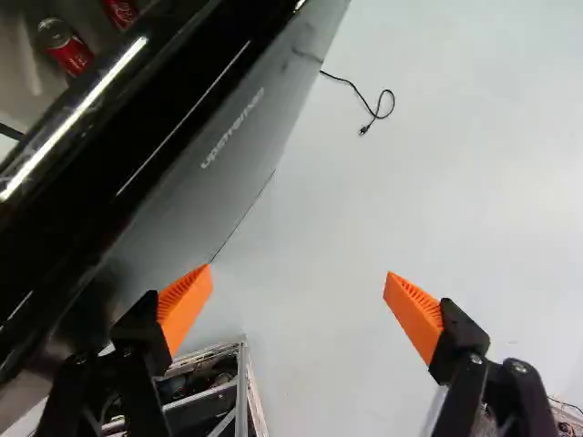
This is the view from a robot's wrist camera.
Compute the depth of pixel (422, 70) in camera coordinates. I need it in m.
1.103
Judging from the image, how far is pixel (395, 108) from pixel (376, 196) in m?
0.449
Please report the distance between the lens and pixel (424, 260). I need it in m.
1.083
